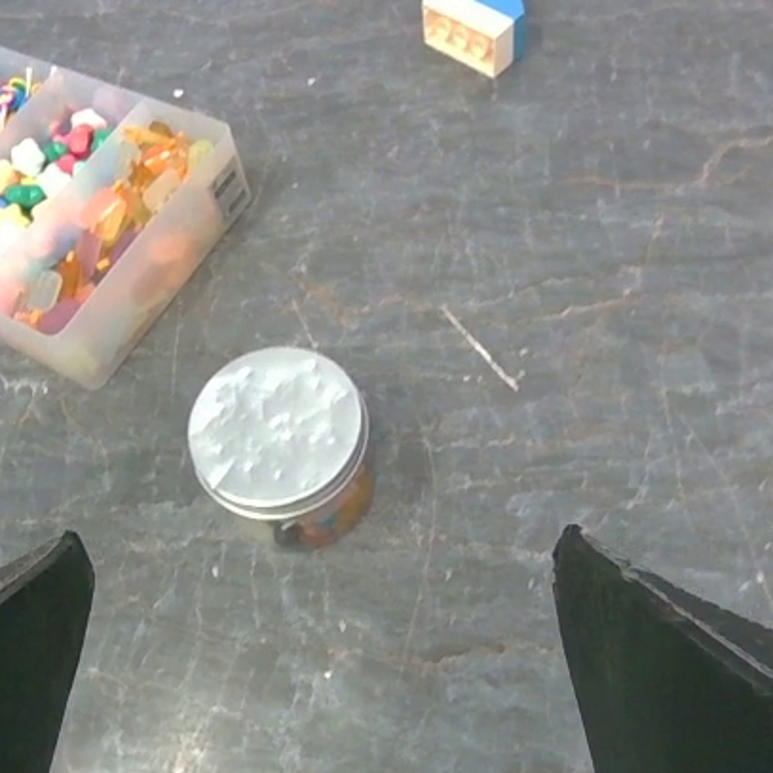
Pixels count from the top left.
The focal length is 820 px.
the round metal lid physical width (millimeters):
81
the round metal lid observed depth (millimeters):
372
